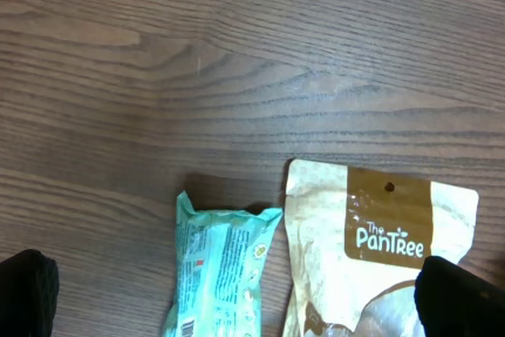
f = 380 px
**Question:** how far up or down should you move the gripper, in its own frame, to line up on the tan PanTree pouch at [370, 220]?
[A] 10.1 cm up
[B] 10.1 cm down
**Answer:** [B]

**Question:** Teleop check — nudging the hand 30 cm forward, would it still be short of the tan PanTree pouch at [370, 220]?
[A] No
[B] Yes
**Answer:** [A]

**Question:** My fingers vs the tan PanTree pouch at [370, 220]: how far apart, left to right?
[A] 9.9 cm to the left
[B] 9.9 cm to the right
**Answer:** [B]

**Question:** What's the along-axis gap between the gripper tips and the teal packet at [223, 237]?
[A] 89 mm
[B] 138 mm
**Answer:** [B]

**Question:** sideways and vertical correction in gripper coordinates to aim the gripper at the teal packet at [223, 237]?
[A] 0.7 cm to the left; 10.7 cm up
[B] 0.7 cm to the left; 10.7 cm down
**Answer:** [B]

